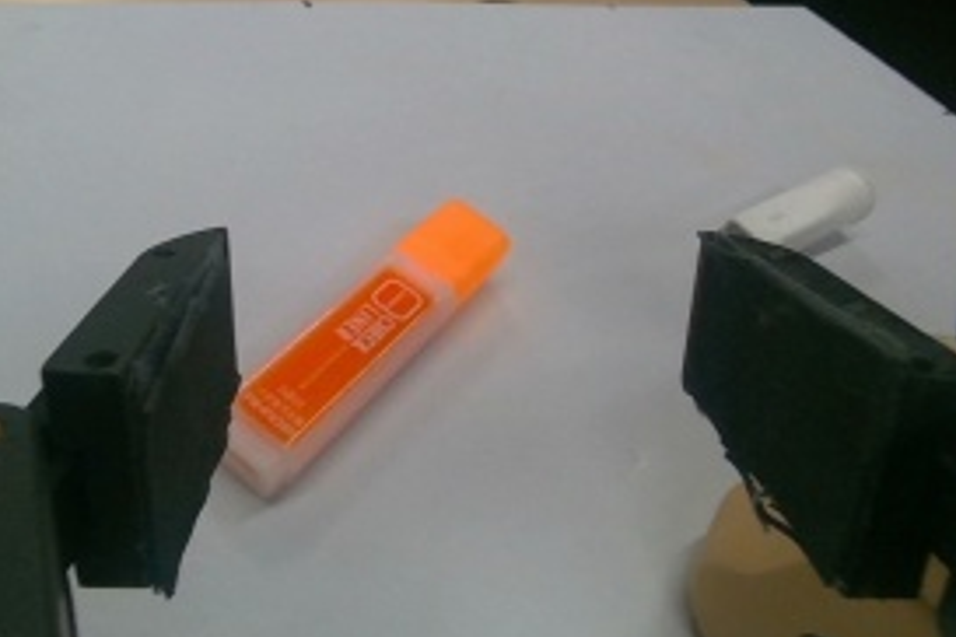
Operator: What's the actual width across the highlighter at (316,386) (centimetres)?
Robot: Approx. 2.3cm
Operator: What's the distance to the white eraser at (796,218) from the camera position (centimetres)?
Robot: Approx. 29.7cm
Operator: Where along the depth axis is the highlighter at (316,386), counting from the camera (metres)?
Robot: Approx. 0.187m
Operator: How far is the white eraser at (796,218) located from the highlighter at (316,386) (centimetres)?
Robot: Approx. 21.5cm
